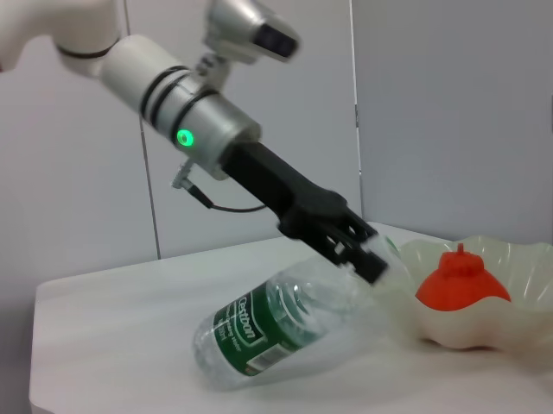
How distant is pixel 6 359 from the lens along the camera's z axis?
79.3 cm

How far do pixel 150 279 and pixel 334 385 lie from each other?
415mm

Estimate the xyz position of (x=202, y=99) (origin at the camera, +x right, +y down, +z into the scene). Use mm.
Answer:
(-64, -87, 418)

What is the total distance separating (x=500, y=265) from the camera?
22.52 inches

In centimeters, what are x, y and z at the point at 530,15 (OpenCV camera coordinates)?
(30.6, -23.8, 65.2)

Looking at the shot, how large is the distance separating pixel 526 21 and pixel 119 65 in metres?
0.506

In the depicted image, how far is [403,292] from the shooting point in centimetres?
44.5

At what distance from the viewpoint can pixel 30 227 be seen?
0.785 meters

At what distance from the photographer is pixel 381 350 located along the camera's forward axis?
46.6 centimetres

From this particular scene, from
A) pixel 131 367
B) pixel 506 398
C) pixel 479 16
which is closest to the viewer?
pixel 506 398

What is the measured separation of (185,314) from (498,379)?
34.0 centimetres

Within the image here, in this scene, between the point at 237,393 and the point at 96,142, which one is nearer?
the point at 237,393

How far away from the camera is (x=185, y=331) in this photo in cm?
55.0

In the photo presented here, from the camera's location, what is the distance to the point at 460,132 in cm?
78.5

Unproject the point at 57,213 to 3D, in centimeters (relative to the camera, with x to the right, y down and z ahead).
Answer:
(-34.1, 0.8, 79.9)

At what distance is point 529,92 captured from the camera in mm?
672

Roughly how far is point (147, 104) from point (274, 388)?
249 millimetres

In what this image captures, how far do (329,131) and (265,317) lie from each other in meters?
0.649

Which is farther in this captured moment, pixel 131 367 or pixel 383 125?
pixel 383 125

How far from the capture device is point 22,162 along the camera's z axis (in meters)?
0.768

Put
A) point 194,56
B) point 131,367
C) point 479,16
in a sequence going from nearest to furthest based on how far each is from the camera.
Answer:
point 131,367 < point 479,16 < point 194,56

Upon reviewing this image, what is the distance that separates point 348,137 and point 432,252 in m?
0.455

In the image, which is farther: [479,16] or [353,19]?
[353,19]
